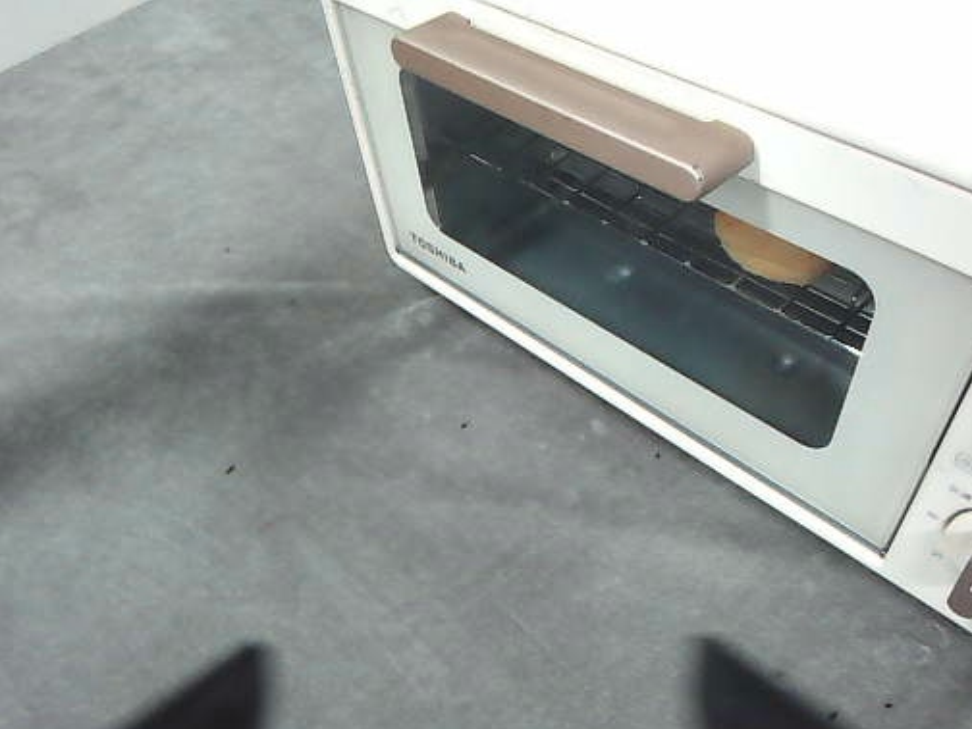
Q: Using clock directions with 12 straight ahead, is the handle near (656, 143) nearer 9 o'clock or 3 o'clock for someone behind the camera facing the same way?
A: 3 o'clock
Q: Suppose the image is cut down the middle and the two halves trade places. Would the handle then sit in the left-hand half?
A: yes
